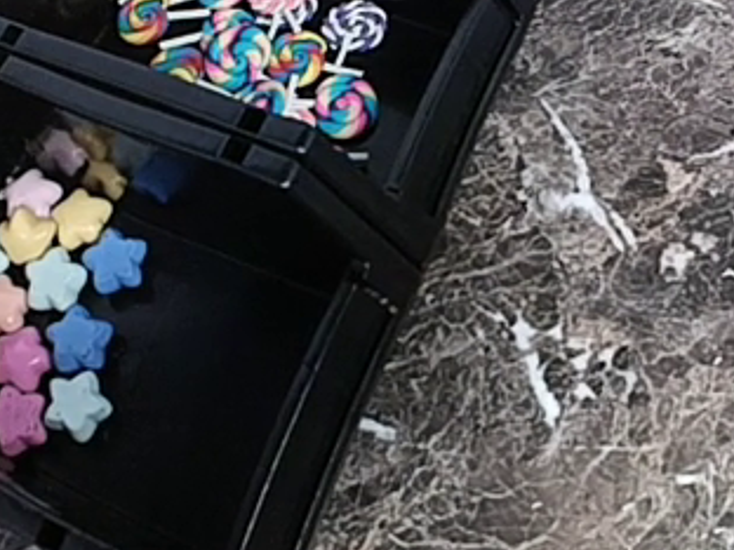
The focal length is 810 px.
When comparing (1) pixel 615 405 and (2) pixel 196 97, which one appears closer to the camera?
(2) pixel 196 97

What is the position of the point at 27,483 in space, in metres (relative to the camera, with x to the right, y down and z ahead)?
(-0.118, 0.071, 0.256)

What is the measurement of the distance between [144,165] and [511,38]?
0.456ft

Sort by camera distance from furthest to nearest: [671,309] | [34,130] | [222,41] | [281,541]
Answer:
[222,41] > [671,309] > [34,130] > [281,541]

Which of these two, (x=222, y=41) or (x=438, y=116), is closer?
(x=438, y=116)

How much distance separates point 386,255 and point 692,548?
0.146 m

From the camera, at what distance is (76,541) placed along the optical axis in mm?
184

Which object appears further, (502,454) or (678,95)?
(678,95)

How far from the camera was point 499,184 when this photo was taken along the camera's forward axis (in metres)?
0.300

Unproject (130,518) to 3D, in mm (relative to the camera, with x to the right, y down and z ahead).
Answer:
(-81, 81, 257)

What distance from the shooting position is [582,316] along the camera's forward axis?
28.2cm

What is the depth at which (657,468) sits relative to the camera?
26.2cm

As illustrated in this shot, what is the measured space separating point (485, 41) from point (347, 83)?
58 mm

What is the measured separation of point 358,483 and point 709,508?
0.122 meters

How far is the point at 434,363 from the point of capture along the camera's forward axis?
0.910ft

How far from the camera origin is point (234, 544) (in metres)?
0.216

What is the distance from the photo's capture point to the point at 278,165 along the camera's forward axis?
216 mm

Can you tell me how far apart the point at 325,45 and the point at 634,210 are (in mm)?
138

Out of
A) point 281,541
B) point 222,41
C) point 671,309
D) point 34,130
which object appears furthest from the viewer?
point 222,41

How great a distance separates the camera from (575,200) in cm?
29.7

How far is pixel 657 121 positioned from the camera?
309 millimetres

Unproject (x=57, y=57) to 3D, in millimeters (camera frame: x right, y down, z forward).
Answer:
(-96, -65, 229)
